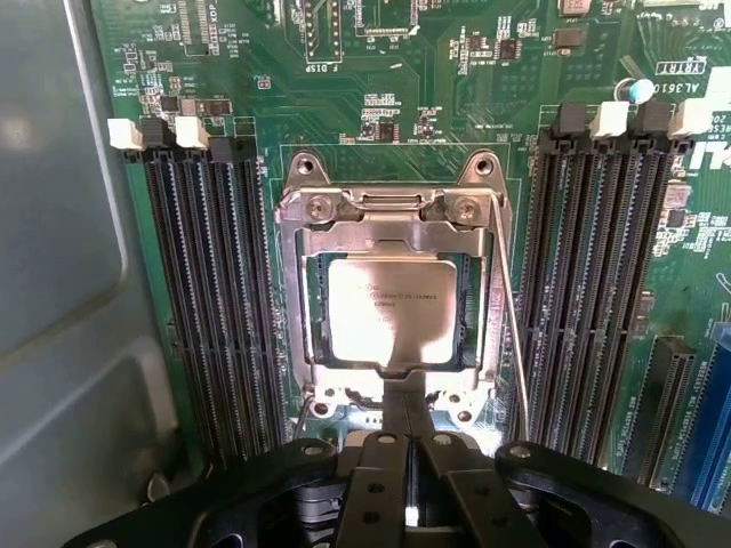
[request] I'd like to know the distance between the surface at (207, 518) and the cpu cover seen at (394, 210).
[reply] 96 millimetres
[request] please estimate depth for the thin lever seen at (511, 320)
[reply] 153 millimetres
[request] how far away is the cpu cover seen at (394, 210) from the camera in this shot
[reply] 140 millimetres
